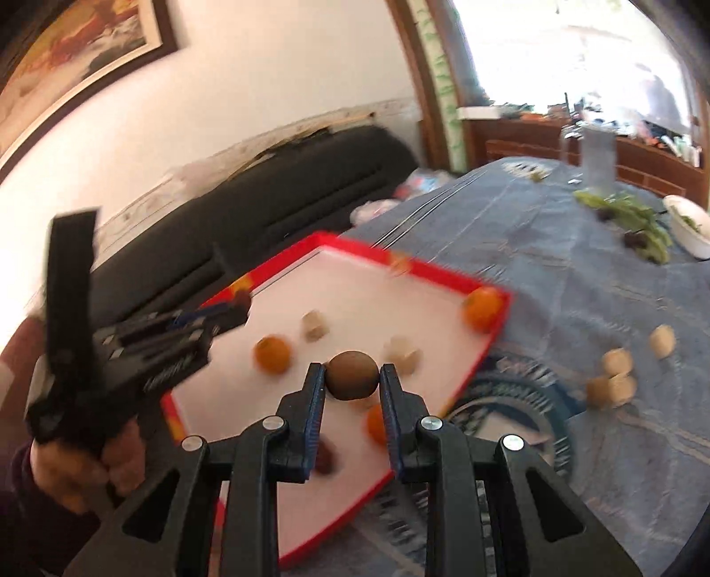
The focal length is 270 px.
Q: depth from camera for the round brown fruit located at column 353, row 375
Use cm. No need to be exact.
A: It's about 11 cm away.
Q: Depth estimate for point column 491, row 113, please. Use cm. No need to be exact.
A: Looks like 86 cm.
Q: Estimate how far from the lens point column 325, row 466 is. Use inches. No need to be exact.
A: It's roughly 6 in from the lens.
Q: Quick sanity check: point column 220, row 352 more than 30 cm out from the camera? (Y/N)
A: N.
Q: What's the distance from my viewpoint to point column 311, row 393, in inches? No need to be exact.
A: Estimated at 4 in.
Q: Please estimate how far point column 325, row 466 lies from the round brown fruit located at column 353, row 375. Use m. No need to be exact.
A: Straight line: 0.08 m.
